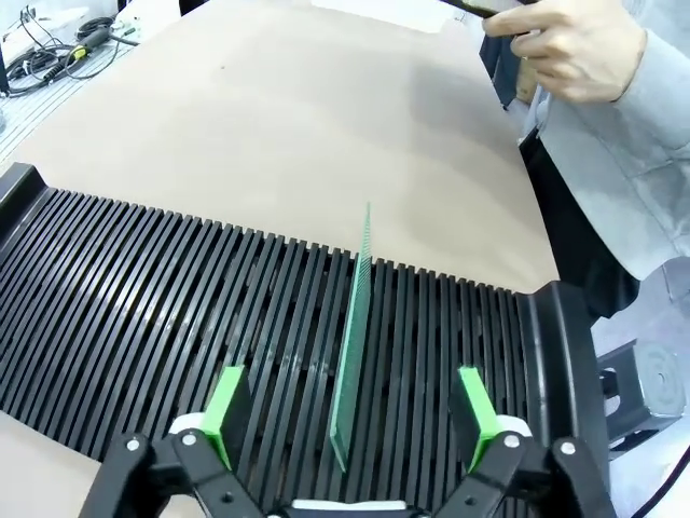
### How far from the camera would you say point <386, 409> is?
21.0 centimeters

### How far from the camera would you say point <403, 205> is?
34.5 centimeters

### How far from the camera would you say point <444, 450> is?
19.8 centimeters

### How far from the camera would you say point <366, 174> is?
36.3 centimeters

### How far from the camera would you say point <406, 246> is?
31.5 centimeters

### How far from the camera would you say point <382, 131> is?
41.7 centimeters

